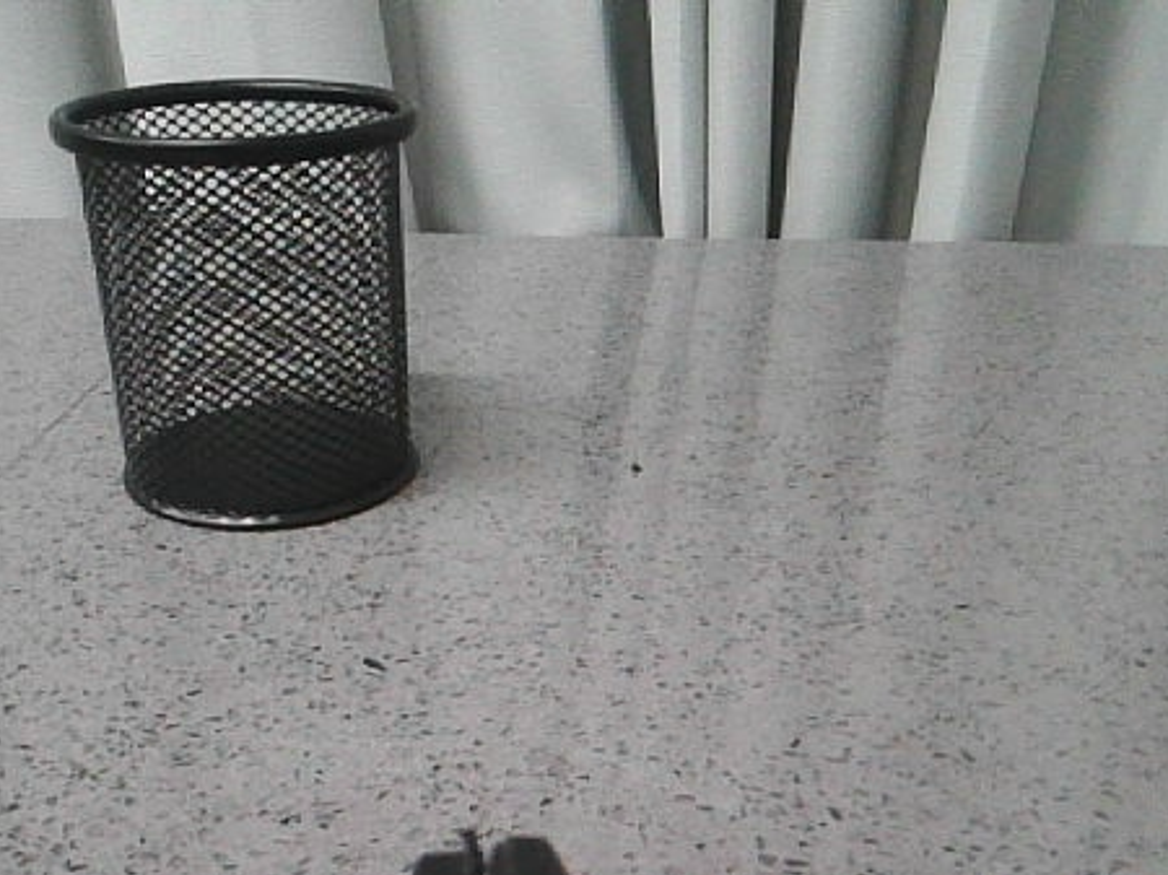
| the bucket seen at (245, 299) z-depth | 12.3 inches |
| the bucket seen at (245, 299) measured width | 3.1 inches |
